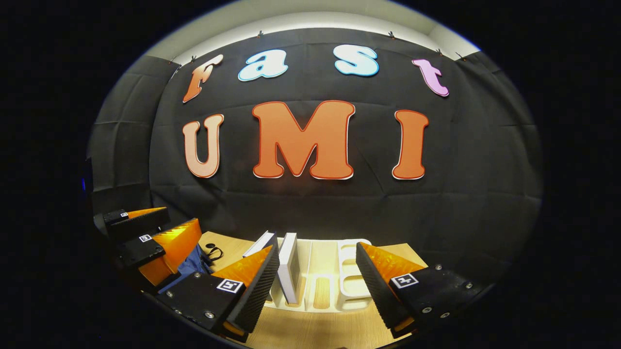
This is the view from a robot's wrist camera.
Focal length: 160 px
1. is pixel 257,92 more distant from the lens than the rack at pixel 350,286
yes
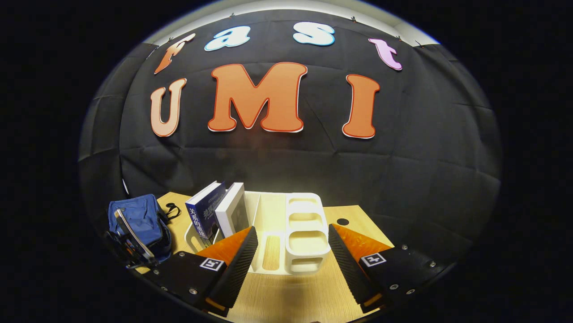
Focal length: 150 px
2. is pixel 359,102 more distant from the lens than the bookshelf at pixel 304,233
yes
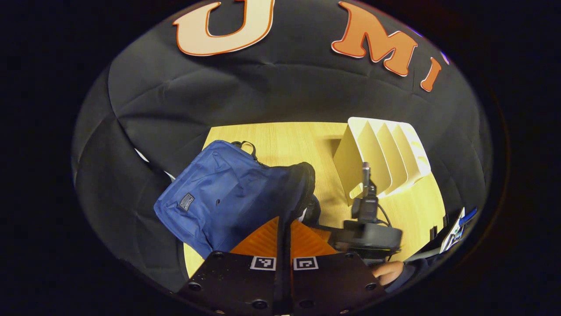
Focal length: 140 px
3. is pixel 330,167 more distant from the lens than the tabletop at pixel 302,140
no
